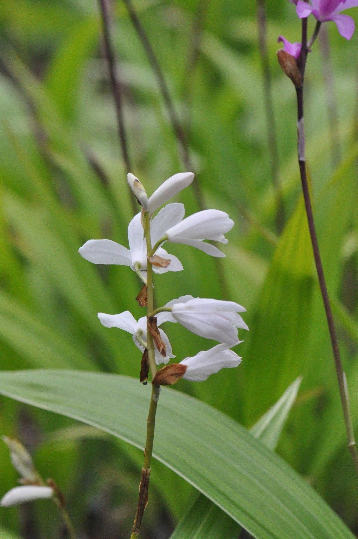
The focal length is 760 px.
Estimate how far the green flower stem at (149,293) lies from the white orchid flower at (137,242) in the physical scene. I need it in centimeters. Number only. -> 2.8
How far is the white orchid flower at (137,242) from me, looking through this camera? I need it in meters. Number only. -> 0.300
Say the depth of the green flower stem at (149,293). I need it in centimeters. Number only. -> 28.0
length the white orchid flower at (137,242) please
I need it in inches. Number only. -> 1.6
